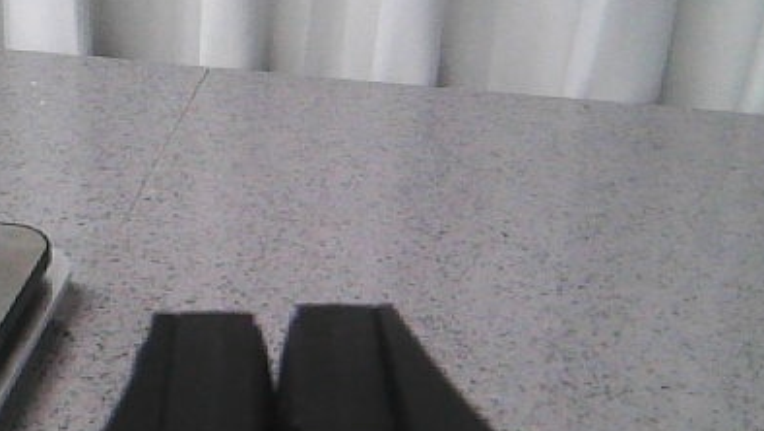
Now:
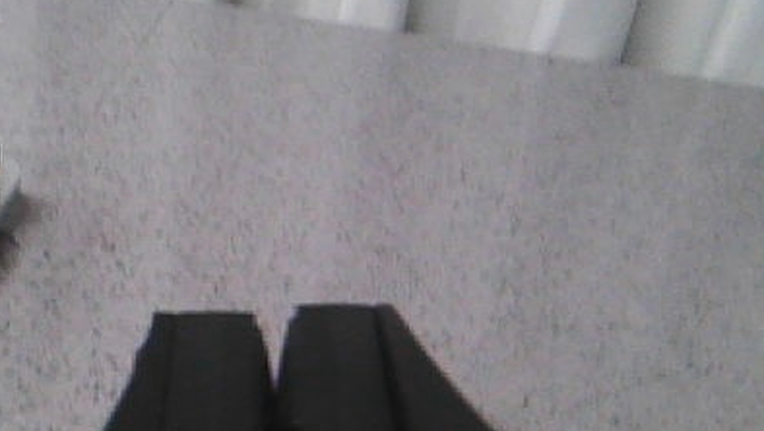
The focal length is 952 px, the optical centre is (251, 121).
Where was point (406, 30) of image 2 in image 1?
[439, 84]
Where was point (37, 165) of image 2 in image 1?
[87, 254]
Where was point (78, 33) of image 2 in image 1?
[118, 113]
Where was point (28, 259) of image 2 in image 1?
[83, 353]
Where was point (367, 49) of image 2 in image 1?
[402, 107]
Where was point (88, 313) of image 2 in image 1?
hidden
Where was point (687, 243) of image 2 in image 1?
[737, 293]
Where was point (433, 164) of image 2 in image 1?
[474, 224]
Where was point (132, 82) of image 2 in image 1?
[173, 160]
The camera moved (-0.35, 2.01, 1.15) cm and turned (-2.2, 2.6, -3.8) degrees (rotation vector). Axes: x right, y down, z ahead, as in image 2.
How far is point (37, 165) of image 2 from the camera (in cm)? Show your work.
In image 1: (87, 254)
Lens distortion: small
With the camera's turn undone = (87, 254) rotated by (2.2, -2.6, 3.8) degrees = (36, 205)
Parallax in y = 205 - 165 = 40 px
Pixels from centre = 205 - 121 = 84 px
Depth = (focal length · move down - pixels from centre · move ahead) / parallax = (952 · 2.01 - 84 · 1.15) / 40 = (1913.52 - 96.6) / 40 = 1816.92 / 40 = 45.4 cm
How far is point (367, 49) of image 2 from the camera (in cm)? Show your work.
In image 1: (402, 107)
Lens distortion: small
With the camera's turn undone = (402, 107) rotated by (2.2, -2.6, 3.8) degrees = (360, 79)
Parallax in y = 79 - 49 = 30 px
Pixels from centre = 79 - 121 = -42 px
Depth = (focal length · move down - pixels from centre · move ahead) / parallax = (952 · 2.01 - (-42) · 1.15) / 30 = (1913.52 - (-48.3)) / 30 = 1961.82 / 30 = 65.4 cm
